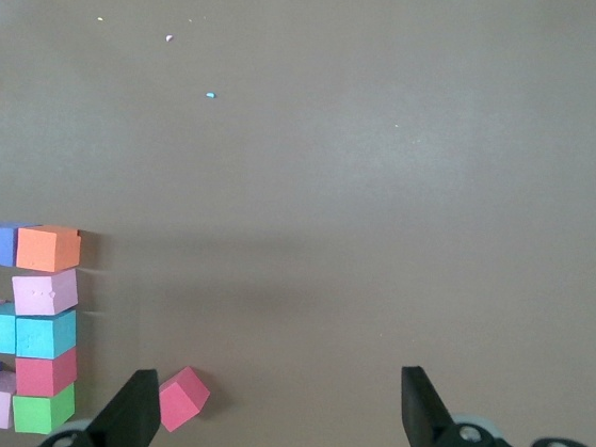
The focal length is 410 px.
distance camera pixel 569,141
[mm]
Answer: Depth: 597 mm.
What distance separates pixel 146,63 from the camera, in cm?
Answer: The camera is 63.9 cm from pixel 146,63.
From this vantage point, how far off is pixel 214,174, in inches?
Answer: Around 25.5 in.
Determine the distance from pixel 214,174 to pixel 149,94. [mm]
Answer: Roughly 160 mm in a straight line.
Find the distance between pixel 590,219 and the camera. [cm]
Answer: 60.6 cm or so.
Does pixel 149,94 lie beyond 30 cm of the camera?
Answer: Yes.
